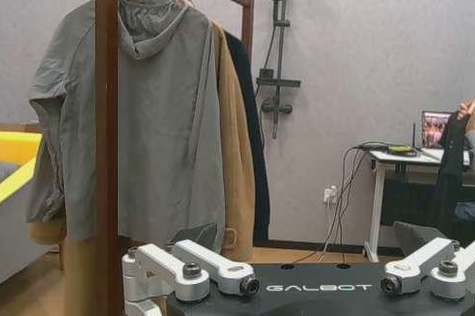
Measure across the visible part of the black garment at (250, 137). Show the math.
True size ≈ 60.5 cm
Opposite edges: (237, 37), (264, 239)
Size in pixels = √((264 − 237)² + (239 − 37)²) = 204 px
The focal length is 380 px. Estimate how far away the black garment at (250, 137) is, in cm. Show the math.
Depth = focal length × true size / size in pixels = 380 × 60.5 / 204 = 112.7 cm
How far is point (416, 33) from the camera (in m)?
2.42
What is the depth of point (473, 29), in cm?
241.4
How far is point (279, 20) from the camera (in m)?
2.35
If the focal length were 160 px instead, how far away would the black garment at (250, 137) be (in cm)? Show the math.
Depth = focal length × true size / size in pixels = 160 × 60.5 / 204 = 47.5 cm
